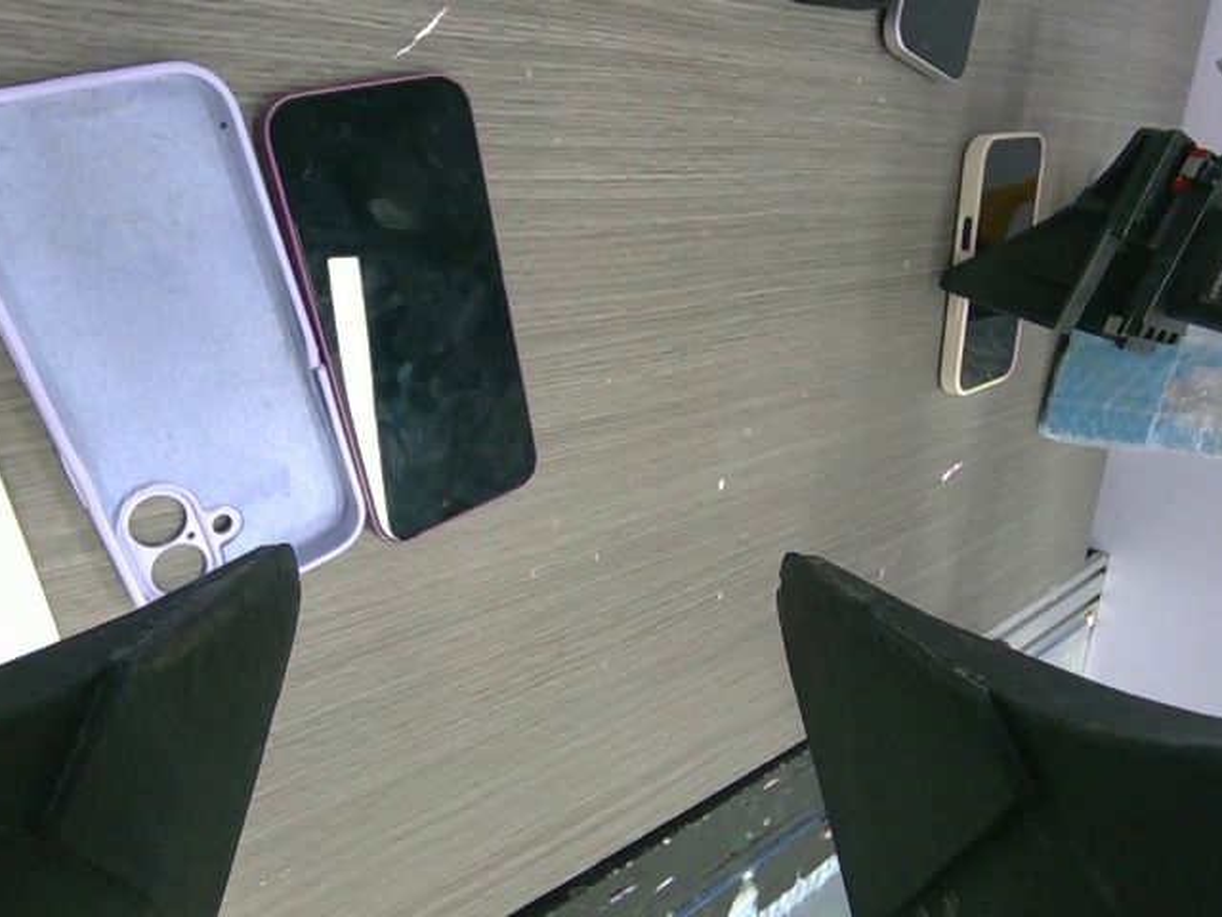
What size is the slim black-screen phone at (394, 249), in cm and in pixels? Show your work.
Actual span ≈ 14.4 cm
Edge pixels: (359, 85), (452, 517)
Apparent span = √((452 − 359)² + (517 − 85)²) = 442 px
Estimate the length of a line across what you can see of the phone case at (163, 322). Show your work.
Actual span ≈ 7.6 cm
Edge pixels: (20, 371), (295, 278)
Apparent span = √((295 − 20)² + (371 − 278)²) = 290 px
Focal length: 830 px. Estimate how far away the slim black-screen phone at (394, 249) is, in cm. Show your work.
Distance = focal length × actual span / apparent span = 830 × 14.4 / 442 = 27.0 cm
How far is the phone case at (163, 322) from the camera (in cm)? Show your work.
Distance = focal length × actual span / apparent span = 830 × 7.6 / 290 = 21.8 cm
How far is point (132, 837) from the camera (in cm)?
9.0
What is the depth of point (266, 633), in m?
0.132
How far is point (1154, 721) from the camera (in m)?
0.068
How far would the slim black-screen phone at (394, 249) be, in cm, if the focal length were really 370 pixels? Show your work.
Distance = focal length × actual span / apparent span = 370 × 14.4 / 442 = 12.1 cm
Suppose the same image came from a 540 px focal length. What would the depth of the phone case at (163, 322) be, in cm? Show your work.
Distance = focal length × actual span / apparent span = 540 × 7.6 / 290 = 14.2 cm
